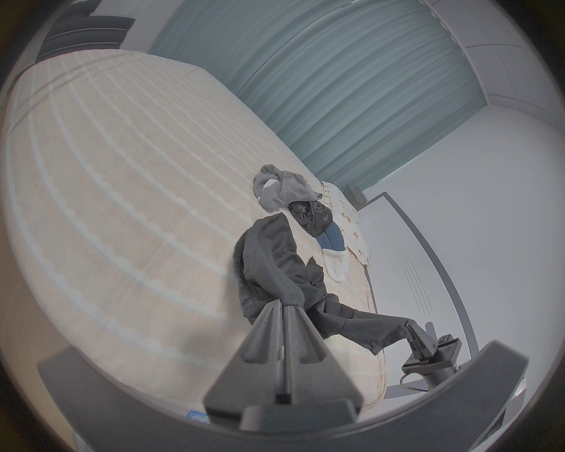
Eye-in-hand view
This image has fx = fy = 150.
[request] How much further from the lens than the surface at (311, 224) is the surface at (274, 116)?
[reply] 74.9 cm
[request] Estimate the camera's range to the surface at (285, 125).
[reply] 136.0 cm
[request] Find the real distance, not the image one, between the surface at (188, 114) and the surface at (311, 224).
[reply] 60.1 cm
